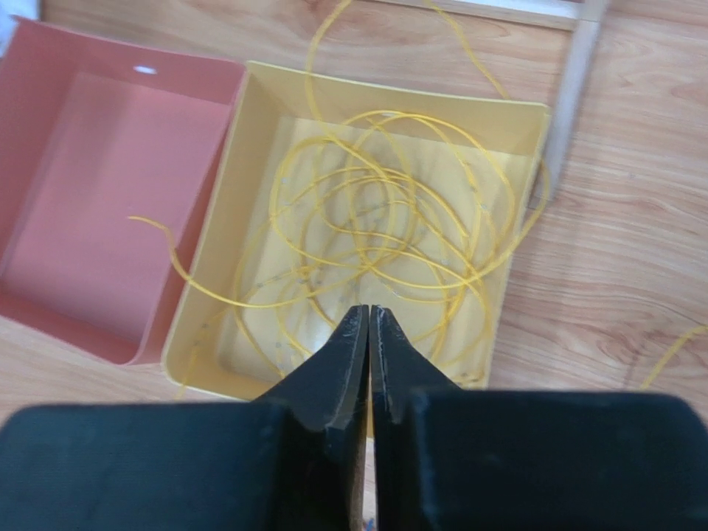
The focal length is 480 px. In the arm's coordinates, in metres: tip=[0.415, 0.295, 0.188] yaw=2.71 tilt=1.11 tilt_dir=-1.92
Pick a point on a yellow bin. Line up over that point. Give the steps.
Yellow bin: at (412, 97)
Where the gripper would land: (411, 345)
Error right in the image ≈ 0.010 m
Error up in the image ≈ 0.139 m
Image right, in the arm's axes = (cos(yaw), sin(yaw)) = (cos(2.71), sin(2.71)) = (-0.908, 0.418)
Image up, in the arm's axes = (-sin(yaw), cos(yaw)) = (-0.418, -0.908)
Move = error right × image right + error up × image up = 0.010 × (-0.908, 0.418) + 0.139 × (-0.418, -0.908) = (-0.067, -0.122) m
Target = tip + move = (0.415, 0.295) + (-0.067, -0.122) = (0.348, 0.173) m
Length of the move = √((-0.067)² + (-0.122)²) = 0.139 m
Lined up already (within 0.02 m)? 0.139 ≥ 0.02, so no
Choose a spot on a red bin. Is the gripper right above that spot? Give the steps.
Red bin: at (69, 188)
Where the gripper would land: (411, 345)
Error right in the image ≈ -0.264 m
Error up in the image ≈ 0.125 m
Image right, in the arm's axes = (cos(yaw), sin(yaw)) = (cos(2.71), sin(2.71)) = (-0.908, 0.418)
Image up, in the arm's axes = (-sin(yaw), cos(yaw)) = (-0.418, -0.908)
Move = error right × image right + error up × image up = -0.264 × (-0.908, 0.418) + 0.125 × (-0.418, -0.908) = (0.187, -0.224) m
Target = tip + move = (0.415, 0.295) + (0.187, -0.224) = (0.602, 0.071) m
Length of the move = √(0.187² + (-0.224)²) = 0.292 m
Lined up (within 0.02 m)? 0.292 ≥ 0.02, so no
